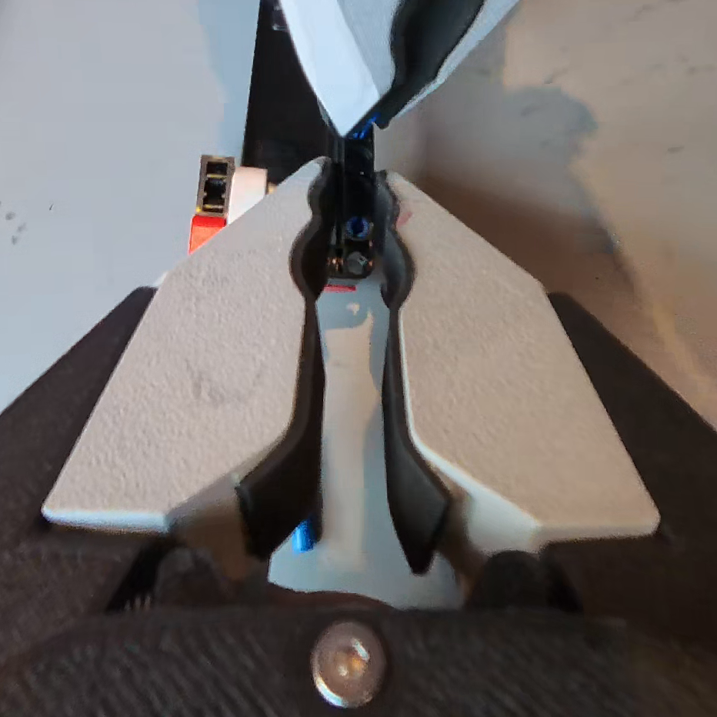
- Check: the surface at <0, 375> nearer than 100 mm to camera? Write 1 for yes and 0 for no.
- 0
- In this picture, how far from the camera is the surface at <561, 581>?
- 6.6 cm
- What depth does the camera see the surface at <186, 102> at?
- 16.5 cm
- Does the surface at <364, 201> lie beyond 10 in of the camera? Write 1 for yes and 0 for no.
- 0
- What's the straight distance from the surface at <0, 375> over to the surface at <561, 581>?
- 14.5 cm
